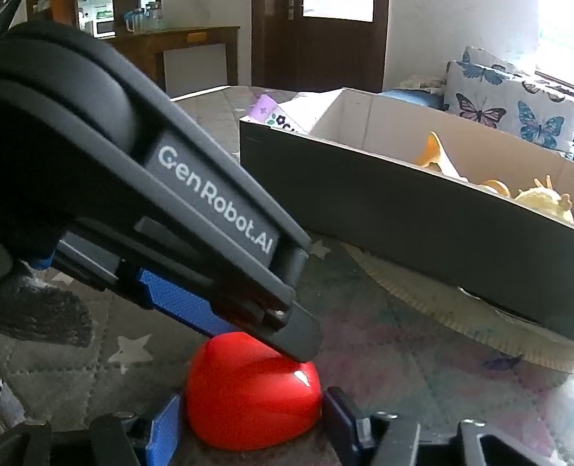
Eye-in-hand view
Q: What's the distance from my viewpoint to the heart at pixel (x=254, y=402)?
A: 4.9 inches
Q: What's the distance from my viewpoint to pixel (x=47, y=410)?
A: 5.7 inches
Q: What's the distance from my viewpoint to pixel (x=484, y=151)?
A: 14.4 inches
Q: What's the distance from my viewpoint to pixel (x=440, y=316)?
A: 8.6 inches
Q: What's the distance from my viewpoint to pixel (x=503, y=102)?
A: 55.9 inches
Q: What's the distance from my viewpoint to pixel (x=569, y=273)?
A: 7.7 inches
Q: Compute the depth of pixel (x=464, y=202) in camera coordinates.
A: 8.5 inches
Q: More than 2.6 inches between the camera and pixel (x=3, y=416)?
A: yes
